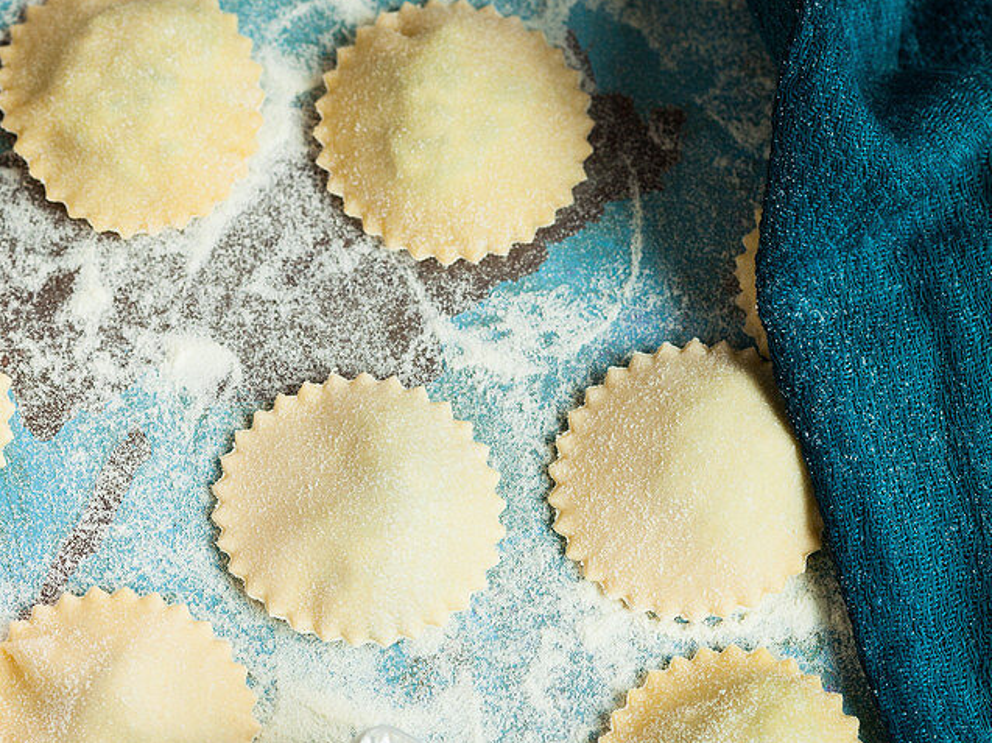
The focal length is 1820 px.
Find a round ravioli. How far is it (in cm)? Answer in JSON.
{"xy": [358, 510], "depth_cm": 39.6}
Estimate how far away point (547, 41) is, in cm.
43.0
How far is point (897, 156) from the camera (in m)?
0.39
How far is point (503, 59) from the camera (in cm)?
41.7
